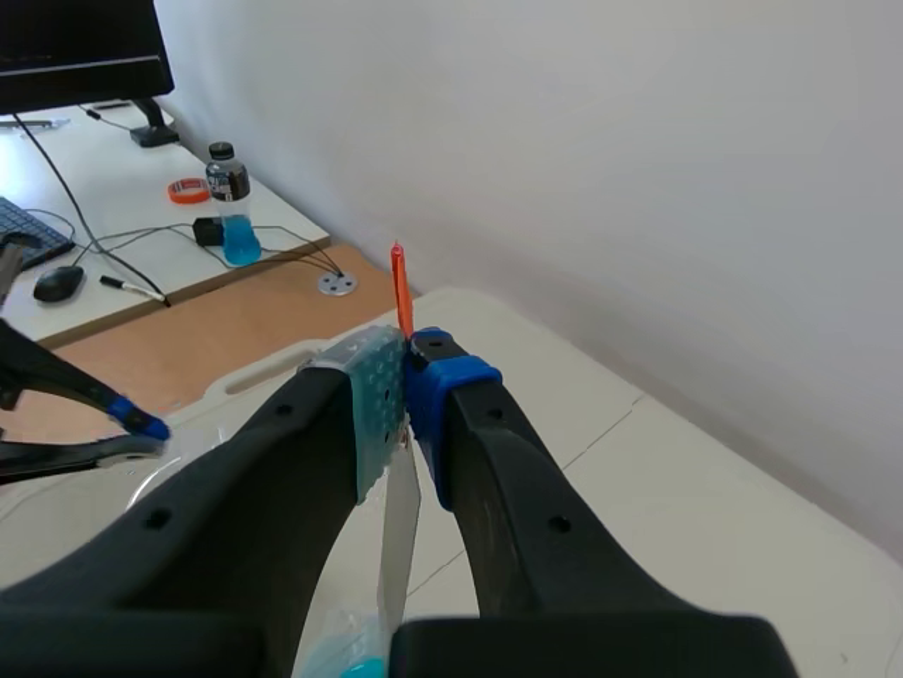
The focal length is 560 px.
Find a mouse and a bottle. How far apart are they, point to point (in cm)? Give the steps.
Mouse: at (58, 283), depth: about 94.7 cm
Bottle: at (227, 175), depth: about 94.3 cm
Gap in the image plane: about 35.1 cm
Depth gap = 94.7 - 94.3 = 0.4 cm
Straight-line distance = sqrt(gap in the image plane^2 + depth gap^2) = sqrt(35.1^2 + 0.4^2) = 35.1 cm
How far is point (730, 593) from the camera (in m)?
0.418
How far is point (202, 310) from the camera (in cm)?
96.3
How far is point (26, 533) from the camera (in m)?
0.412
